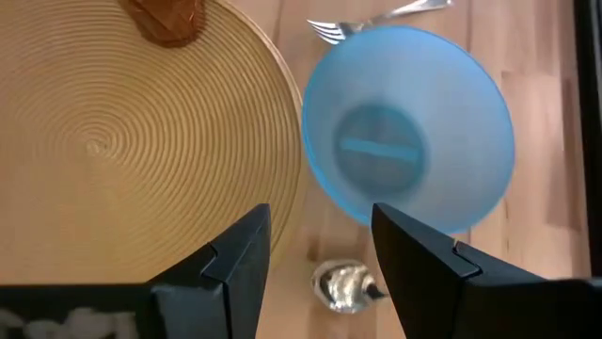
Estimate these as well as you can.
**Question:** how far forward along the gripper's pointing direction is the blue bowl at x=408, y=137 relative to the finger tips
**Answer:** 19.9cm.

**Question:** By how much, and which way, is the round placemat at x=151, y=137 off to the side of the gripper?
**Answer:** 13.8cm to the left.

**Question:** Looking through the gripper camera, what's the vertical distance between the gripper's aim line and the fork?
**Answer:** 7.5cm up.

**Question:** Which way is the blue bowl, left or right of the gripper jaws?
**Answer:** Right.

**Question:** What's the distance to the utensil at x=343, y=283 from the camera position?
**Answer:** 24.5cm.

**Question:** How far left/right must the TCP travel to sit in line with the fork?
**Answer:** 2.5cm to the right.

**Question:** Along the approach direction, how far must the gripper still advance to reach the fork?
**Answer:** 25.1cm.

